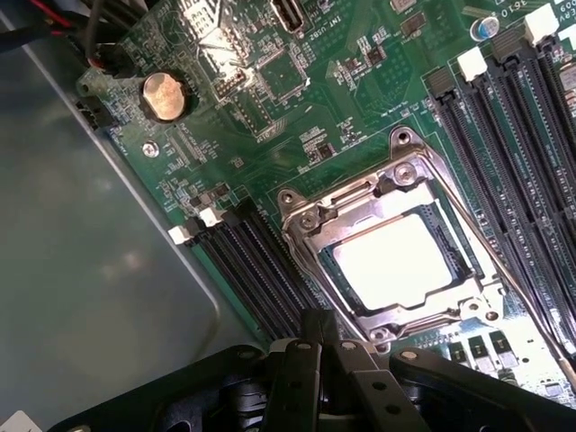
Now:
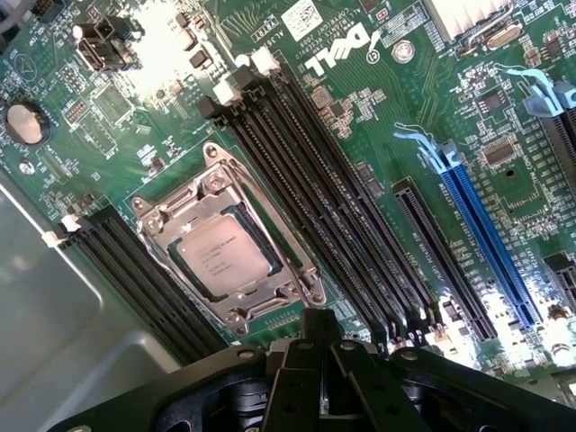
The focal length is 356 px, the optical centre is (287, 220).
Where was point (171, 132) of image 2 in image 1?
[352, 113]
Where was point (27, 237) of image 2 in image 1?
[141, 231]
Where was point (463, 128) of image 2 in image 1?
out of view
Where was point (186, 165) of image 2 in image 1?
[362, 154]
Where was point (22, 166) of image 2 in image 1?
[145, 146]
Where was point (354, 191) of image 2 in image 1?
out of view
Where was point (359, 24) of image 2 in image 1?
out of view
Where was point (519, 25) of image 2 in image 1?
out of view
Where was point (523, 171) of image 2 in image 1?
out of view
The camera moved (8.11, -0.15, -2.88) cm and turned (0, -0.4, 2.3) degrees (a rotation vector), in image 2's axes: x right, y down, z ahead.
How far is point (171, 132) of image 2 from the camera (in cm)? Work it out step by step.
Match in image 1: (352, 113)
Lens distortion: small
Without the rotation = (352, 113) rotated by (0, 0.4, -2.3) degrees = (350, 110)
Disparity in x = 350 − 171 = 179 px
Pixels from centre = 350 − 287 = 63 px
Depth = (focal length × move right − pixels from centre × move ahead) / disparity = (356 × 8.11 − 63 × (-2.88)) / 179 = (2887.16 − (-181.44)) / 179 = 3068.6 / 179 = 17.1 cm
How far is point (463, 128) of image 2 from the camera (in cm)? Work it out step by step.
Match in image 1: out of view, so can't triangulate
Estimated depth ≈ 14.1 cm
